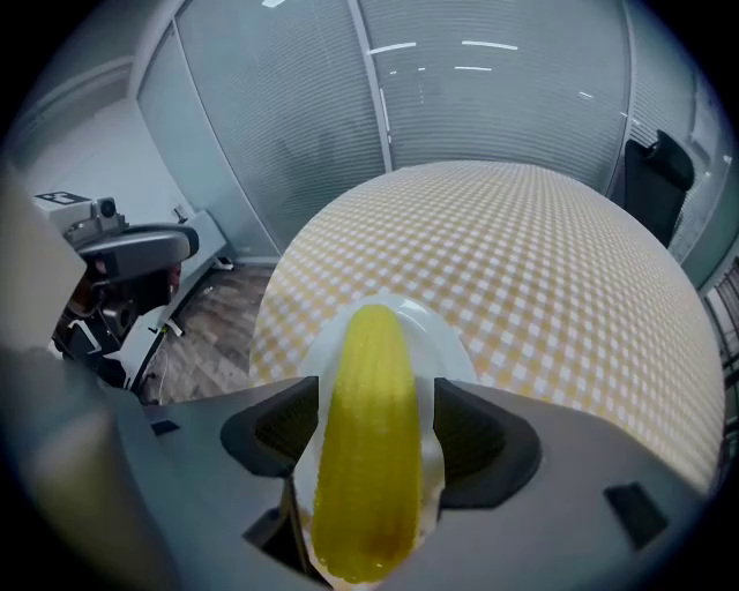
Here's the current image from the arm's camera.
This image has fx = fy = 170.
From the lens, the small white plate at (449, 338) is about 11.8 centimeters away.
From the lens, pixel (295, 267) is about 23.5 centimeters away.
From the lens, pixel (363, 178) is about 78.4 centimeters away.
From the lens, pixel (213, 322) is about 139.1 centimeters away.
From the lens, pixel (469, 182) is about 33.2 centimeters away.
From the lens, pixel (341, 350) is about 12.8 centimeters away.
